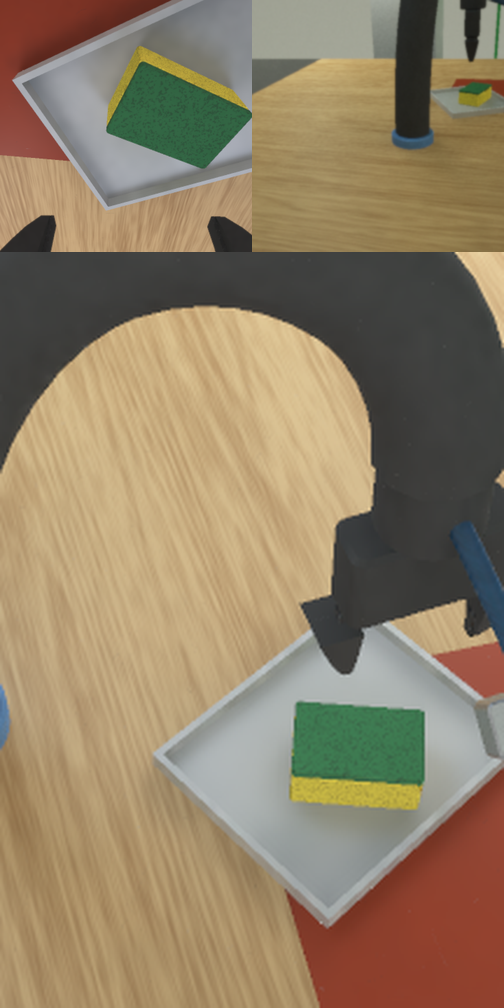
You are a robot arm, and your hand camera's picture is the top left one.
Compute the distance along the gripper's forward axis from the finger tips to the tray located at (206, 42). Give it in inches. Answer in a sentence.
The along-axis distance from the fingertips to the tray located at (206, 42) works out to 4.3 inches.

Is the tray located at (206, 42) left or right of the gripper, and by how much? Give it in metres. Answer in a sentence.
The lateral shift required before the jaws line up with the tray located at (206, 42) is 0.057 metres right.

